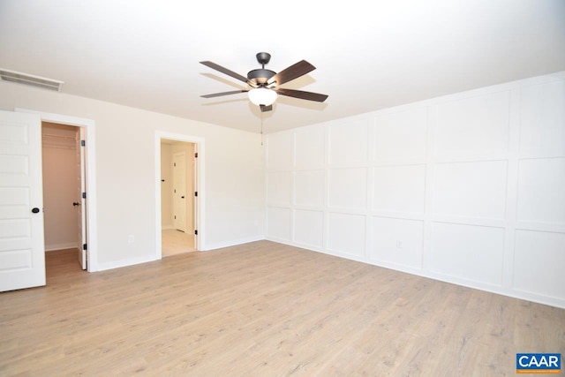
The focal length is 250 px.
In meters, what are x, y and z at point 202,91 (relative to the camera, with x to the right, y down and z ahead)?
(-1.05, -1.28, 3.27)

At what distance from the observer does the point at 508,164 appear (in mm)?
2990

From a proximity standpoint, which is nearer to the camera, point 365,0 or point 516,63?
point 365,0

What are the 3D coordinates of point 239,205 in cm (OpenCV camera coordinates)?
(-97, 38, 562)

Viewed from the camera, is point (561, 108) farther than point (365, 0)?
Yes

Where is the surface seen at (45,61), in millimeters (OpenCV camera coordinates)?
(-2417, -1296, 2533)

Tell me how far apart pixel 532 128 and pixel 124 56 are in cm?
447

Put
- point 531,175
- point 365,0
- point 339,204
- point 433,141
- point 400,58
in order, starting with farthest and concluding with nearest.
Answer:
point 339,204 > point 433,141 > point 531,175 > point 400,58 > point 365,0

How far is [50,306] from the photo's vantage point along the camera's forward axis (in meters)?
2.68

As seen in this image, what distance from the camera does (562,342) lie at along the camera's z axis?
215cm

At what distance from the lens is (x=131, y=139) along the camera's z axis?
160 inches

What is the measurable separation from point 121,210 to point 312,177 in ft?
11.4

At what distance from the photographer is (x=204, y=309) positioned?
2.68 m

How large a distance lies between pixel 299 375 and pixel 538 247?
3.07 metres

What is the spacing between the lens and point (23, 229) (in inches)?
121

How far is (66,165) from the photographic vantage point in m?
5.04

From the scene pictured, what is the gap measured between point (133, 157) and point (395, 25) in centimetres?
404

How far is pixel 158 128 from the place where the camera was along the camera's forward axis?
434 centimetres

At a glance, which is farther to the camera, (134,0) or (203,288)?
(203,288)

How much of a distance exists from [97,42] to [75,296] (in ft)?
9.14

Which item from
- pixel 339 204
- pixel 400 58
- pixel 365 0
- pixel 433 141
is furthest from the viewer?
pixel 339 204

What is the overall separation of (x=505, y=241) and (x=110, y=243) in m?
5.48

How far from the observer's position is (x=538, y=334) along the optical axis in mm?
2264
